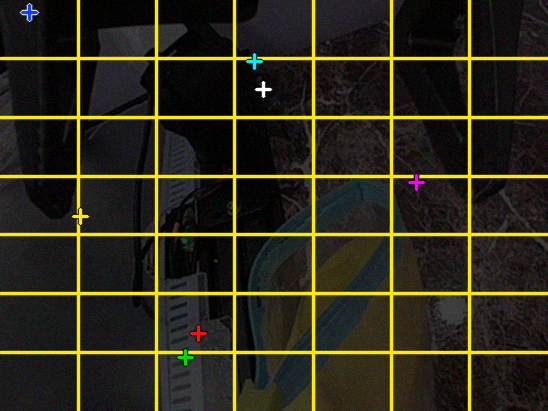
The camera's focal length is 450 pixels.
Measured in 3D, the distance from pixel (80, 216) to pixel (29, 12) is 493 millimetres.
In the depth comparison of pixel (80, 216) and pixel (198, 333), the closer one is pixel (198, 333).
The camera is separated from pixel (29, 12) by 70 millimetres.
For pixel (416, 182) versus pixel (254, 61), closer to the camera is pixel (416, 182).
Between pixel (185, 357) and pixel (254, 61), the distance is 429 millimetres.
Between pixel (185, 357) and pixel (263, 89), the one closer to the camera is pixel (185, 357).
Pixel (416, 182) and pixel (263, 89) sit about 247 millimetres from each other.
